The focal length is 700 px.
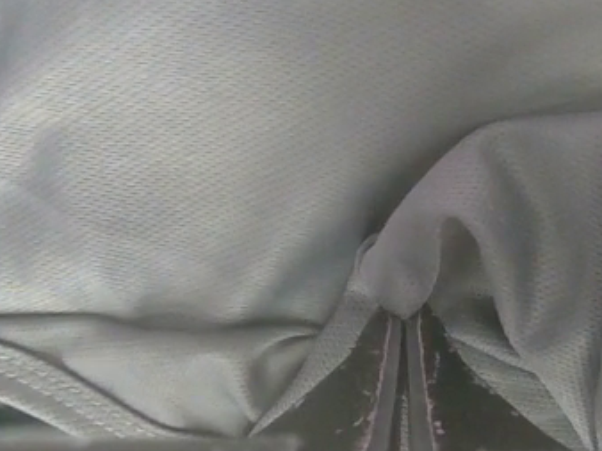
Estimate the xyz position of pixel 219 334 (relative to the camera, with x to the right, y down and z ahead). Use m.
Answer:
(-0.018, 0.024, 0.159)

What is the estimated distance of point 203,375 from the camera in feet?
0.524

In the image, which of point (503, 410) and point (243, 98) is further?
point (243, 98)

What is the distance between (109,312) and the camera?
0.165 meters

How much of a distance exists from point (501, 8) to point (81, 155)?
8.6cm

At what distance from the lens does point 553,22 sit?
0.113 metres

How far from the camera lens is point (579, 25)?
112mm

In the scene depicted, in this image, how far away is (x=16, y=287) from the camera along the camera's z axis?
16.3 centimetres

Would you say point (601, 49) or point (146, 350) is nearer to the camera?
point (601, 49)

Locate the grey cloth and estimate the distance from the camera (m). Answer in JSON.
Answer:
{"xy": [405, 278], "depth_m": 0.135}

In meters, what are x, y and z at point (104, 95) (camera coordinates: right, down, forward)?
(-0.036, -0.024, 0.138)

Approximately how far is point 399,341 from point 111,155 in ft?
0.223

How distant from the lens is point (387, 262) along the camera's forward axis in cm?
13.5

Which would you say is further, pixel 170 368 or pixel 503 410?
pixel 170 368

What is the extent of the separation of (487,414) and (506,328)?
0.162ft

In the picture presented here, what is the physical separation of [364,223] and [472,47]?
0.137 feet

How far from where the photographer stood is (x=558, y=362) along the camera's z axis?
129 millimetres

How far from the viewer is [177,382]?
0.162 metres
